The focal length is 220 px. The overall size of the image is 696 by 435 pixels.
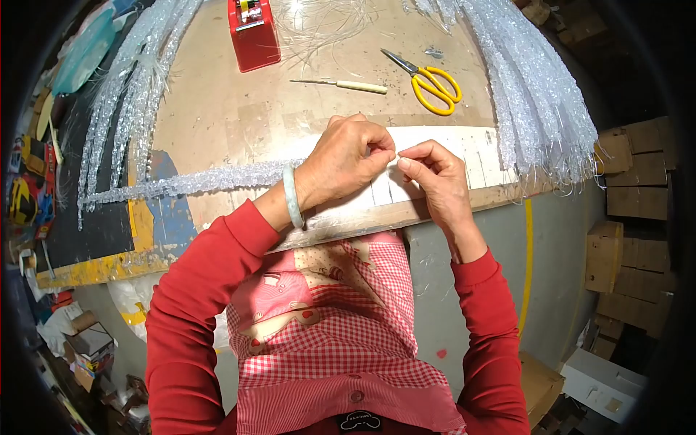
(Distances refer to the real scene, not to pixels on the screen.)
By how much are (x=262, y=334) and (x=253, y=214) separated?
23.9 cm

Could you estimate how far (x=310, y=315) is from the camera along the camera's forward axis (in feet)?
1.125

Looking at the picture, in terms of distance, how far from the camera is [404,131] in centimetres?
31.8

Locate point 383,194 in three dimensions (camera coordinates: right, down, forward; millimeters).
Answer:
(56, -39, 314)

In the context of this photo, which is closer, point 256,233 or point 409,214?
point 256,233

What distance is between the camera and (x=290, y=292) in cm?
37.1

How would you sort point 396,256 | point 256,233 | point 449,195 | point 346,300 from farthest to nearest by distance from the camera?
point 396,256
point 346,300
point 449,195
point 256,233

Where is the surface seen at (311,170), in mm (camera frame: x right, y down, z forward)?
(-32, -51, 217)

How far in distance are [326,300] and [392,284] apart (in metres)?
0.163

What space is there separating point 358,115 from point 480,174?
24.2 centimetres

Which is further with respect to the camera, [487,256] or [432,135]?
[432,135]

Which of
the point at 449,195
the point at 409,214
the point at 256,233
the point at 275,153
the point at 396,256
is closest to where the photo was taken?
the point at 256,233

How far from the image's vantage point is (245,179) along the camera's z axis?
0.262 meters

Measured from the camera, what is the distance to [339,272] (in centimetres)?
46.0

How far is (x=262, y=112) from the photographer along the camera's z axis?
0.288 m

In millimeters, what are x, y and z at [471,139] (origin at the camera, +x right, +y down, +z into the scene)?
(230, -147, 336)

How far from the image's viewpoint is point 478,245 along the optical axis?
0.251m

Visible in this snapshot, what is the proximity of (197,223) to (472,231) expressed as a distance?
14.91 inches

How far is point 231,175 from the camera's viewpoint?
0.842 feet

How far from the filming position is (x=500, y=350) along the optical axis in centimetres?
21.3

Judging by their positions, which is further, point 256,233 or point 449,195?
point 449,195

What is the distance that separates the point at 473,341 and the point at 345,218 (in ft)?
0.964

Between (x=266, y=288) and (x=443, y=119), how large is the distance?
431 mm
